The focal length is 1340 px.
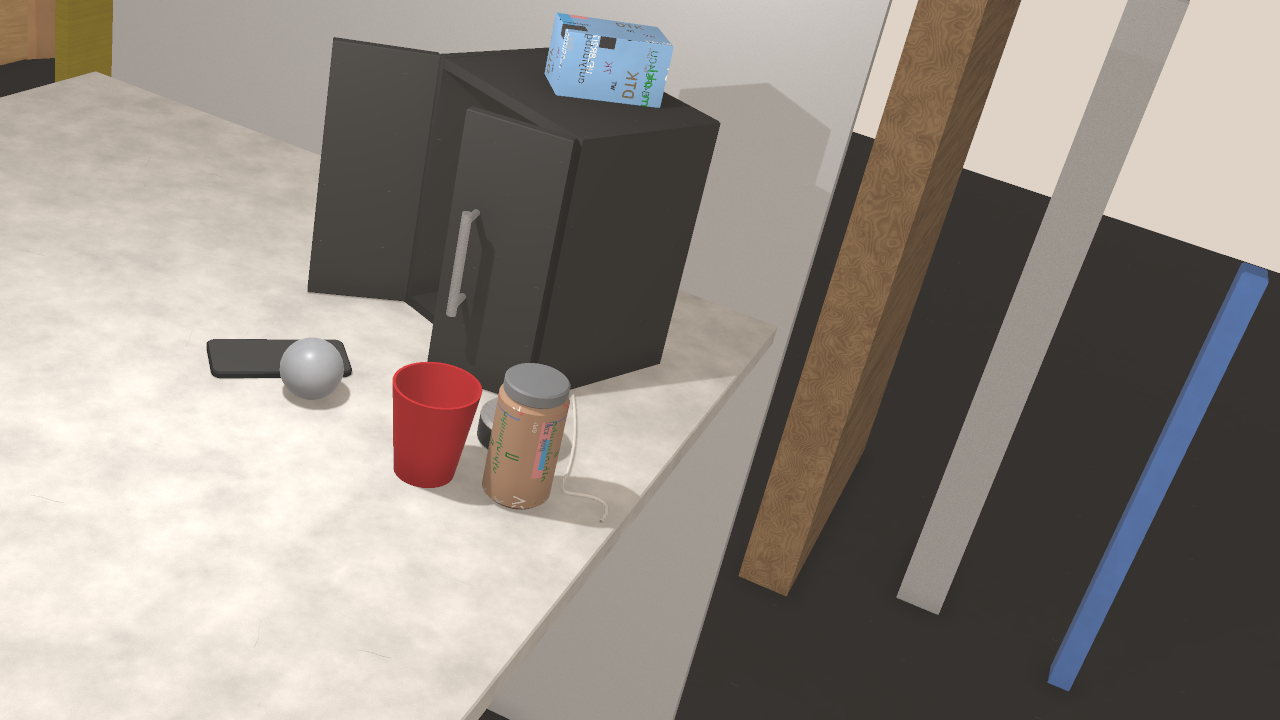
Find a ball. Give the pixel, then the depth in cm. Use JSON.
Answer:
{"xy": [311, 368], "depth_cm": 140.5}

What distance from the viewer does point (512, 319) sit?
4.874 feet

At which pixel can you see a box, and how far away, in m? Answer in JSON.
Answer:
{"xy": [608, 60], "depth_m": 1.484}

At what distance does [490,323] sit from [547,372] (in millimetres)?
191

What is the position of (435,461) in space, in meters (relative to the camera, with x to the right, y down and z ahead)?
(-0.203, 0.101, 1.332)

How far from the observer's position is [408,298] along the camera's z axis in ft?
5.487

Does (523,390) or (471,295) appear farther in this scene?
(471,295)

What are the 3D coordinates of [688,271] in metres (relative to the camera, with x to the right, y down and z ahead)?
(0.069, -0.127, 1.921)

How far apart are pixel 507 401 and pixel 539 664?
44.50 inches

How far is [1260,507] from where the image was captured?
144.70 inches

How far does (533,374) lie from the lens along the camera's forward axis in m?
1.319

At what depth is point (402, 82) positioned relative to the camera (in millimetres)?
1533

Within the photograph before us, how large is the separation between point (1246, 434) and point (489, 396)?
3231 mm

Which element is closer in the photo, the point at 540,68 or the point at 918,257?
the point at 540,68

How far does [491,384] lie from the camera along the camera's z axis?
1529 mm

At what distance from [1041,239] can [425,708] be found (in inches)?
70.54

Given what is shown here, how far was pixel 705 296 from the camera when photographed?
6.318 ft

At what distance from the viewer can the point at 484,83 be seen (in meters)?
1.482

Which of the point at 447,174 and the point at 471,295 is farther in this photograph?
the point at 447,174
